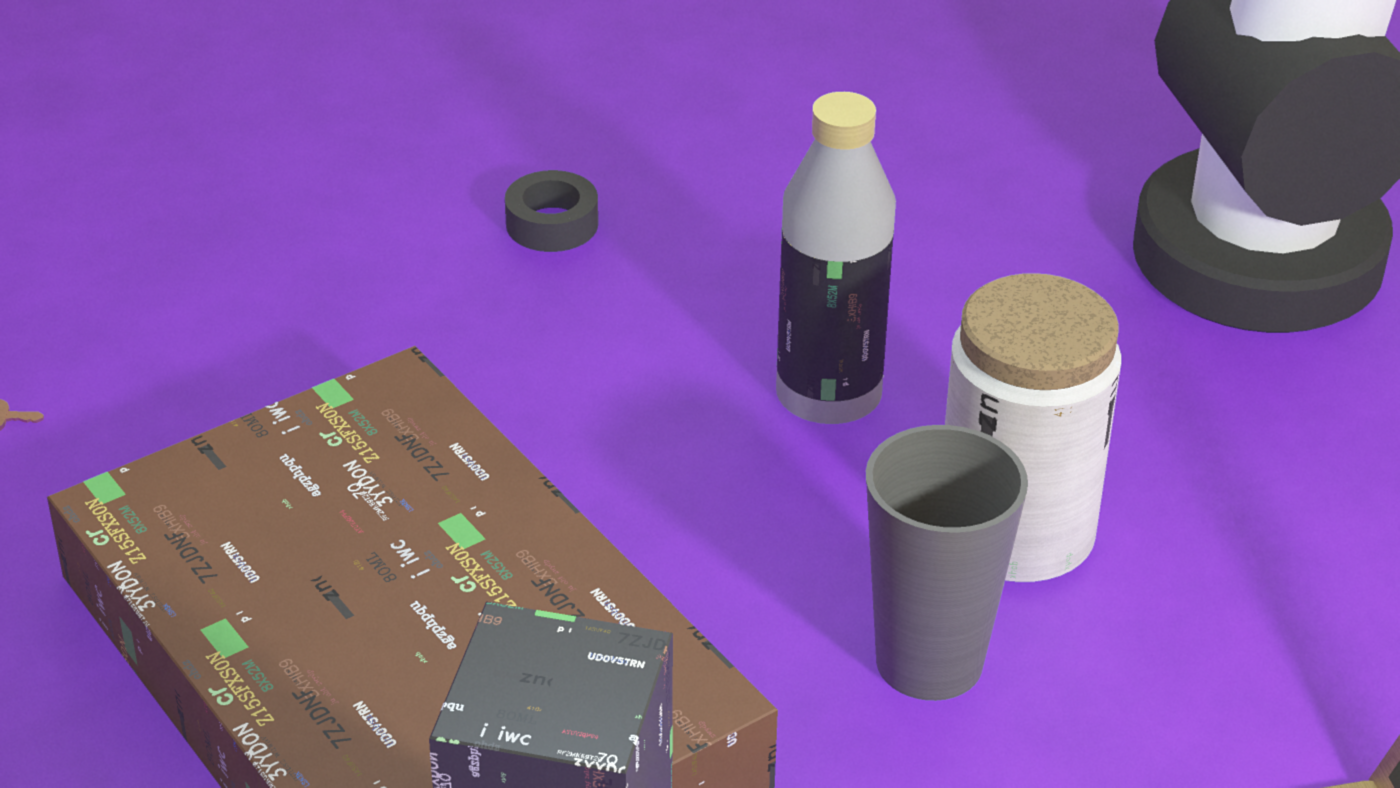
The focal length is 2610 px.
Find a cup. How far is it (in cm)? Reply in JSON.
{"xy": [936, 565], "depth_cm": 111.9}
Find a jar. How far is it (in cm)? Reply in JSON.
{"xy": [1041, 405], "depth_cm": 116.7}
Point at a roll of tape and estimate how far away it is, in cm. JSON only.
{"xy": [554, 225], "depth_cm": 143.2}
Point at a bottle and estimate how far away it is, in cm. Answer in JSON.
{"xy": [835, 268], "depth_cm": 126.9}
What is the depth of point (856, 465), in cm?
130.8
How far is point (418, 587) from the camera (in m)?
1.162
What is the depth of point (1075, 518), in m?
1.220
